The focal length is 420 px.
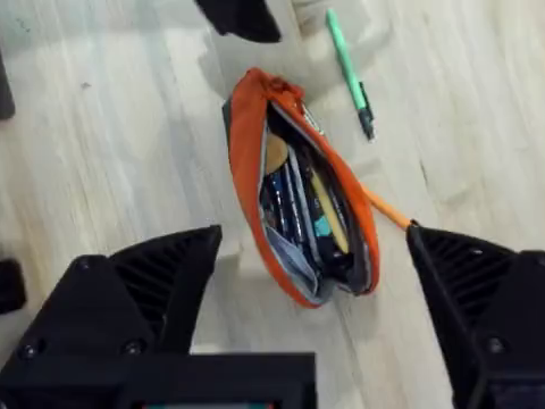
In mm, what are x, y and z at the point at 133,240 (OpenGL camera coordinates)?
(-133, -34, -415)

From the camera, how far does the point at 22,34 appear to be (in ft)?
1.38

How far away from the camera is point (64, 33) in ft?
1.39

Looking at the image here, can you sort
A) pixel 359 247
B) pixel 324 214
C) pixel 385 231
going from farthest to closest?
pixel 385 231, pixel 324 214, pixel 359 247

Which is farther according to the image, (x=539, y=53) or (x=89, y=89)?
(x=539, y=53)

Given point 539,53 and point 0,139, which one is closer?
point 0,139

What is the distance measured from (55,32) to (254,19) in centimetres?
23.4

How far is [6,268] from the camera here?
0.39 metres

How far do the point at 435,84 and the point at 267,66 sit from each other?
188 millimetres

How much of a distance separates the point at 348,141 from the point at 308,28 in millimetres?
128

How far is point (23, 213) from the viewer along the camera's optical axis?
1.343ft

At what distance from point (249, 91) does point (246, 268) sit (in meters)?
0.17

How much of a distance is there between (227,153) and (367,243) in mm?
170

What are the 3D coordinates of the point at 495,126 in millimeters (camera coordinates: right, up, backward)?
(254, 89, -451)

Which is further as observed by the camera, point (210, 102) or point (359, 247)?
point (210, 102)

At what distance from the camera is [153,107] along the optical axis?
0.42 meters

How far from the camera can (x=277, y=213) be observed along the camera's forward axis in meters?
0.40

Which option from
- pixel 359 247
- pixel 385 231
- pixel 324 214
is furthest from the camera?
pixel 385 231

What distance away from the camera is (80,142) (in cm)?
41.7

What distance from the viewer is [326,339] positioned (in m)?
0.42

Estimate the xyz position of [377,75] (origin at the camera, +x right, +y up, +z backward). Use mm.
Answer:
(115, 141, -444)

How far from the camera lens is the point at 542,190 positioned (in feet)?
1.48
